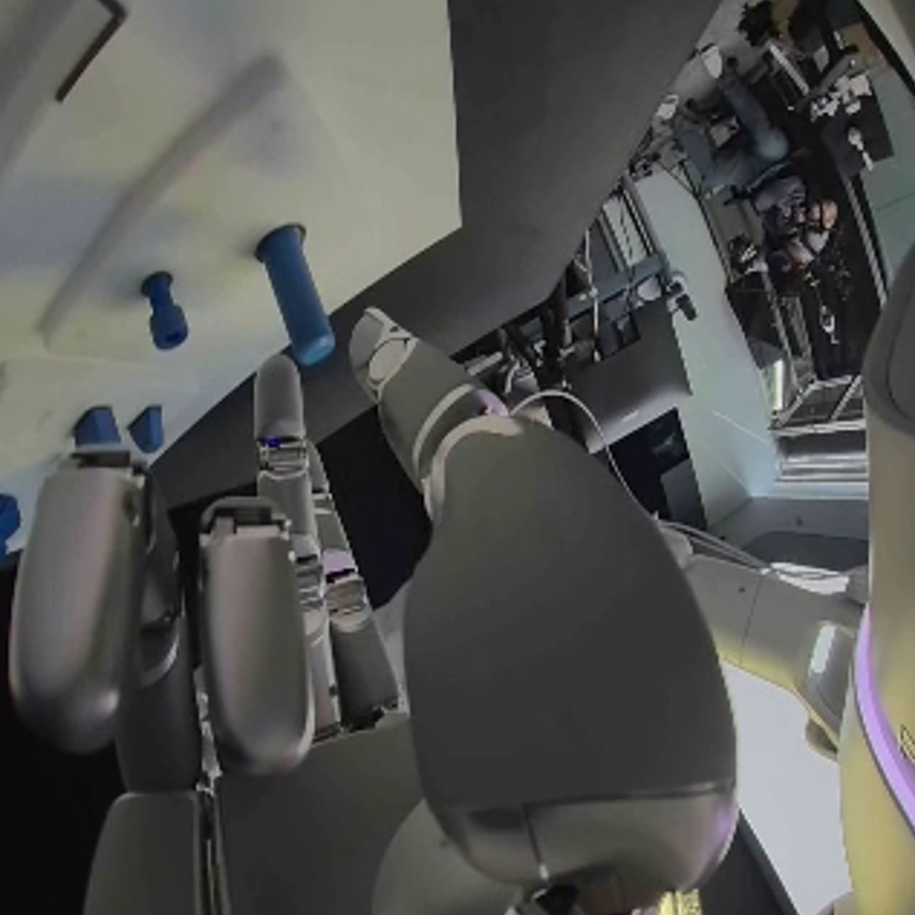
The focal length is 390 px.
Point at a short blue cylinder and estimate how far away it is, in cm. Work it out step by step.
Pixel: (278, 252)
Opposite edges: (277, 231), (315, 361)
Size in the image = √((315 - 277)² + (361 - 231)²) = 135 px
Real size ≈ 4.5 cm
Distance from the camera = focal length × real size / size in the image = 390 × 4.5 / 135 = 13.0 cm
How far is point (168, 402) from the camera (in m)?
0.204
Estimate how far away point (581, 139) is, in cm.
18.6
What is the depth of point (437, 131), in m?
0.132
